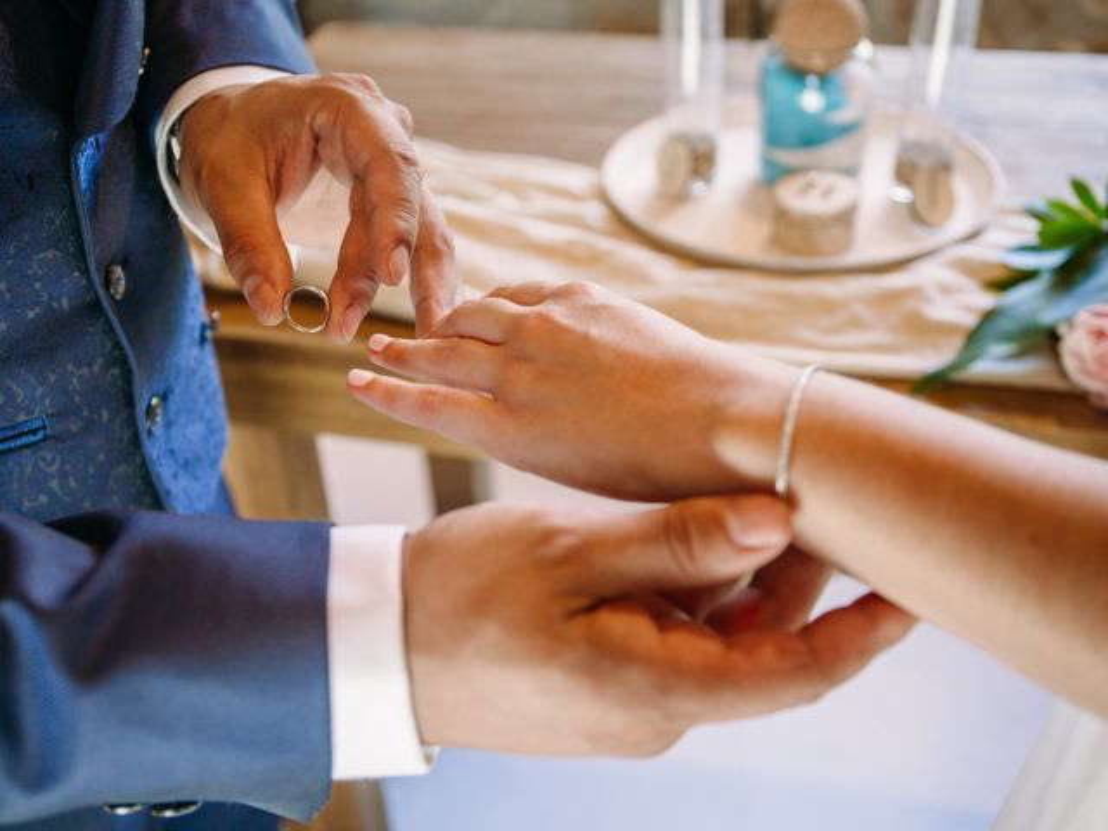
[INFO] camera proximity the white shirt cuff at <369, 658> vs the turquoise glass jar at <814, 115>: white shirt cuff
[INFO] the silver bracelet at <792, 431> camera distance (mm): 674
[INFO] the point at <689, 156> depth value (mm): 1193
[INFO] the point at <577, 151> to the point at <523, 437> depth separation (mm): 520
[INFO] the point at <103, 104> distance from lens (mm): 743
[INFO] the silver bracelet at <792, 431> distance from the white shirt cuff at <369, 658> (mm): 173
